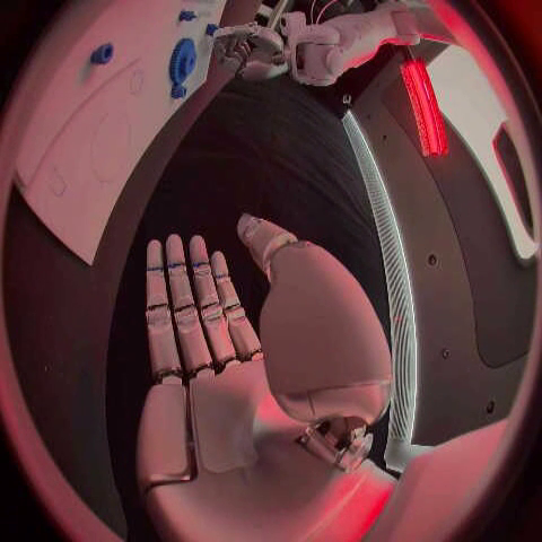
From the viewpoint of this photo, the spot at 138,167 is 15.2 cm away.
